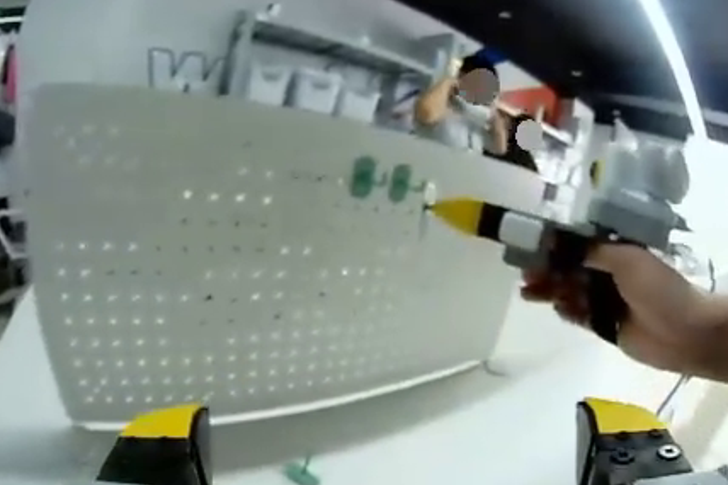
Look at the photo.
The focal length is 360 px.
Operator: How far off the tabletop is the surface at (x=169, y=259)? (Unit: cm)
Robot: 22 centimeters
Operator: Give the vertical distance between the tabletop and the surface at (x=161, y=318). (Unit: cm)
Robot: 16 centimeters
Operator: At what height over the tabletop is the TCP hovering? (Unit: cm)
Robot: 28 centimeters
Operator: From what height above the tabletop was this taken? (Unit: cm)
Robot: 36 centimeters
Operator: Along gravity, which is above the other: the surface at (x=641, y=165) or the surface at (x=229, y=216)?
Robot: the surface at (x=641, y=165)
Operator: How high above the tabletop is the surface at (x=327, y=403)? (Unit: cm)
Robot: 0 centimeters
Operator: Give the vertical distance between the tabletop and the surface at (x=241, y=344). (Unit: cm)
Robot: 12 centimeters
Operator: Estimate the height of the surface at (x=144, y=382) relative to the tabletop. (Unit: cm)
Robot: 8 centimeters
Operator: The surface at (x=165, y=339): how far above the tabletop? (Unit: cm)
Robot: 13 centimeters
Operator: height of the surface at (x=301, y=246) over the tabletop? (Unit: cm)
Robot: 24 centimeters
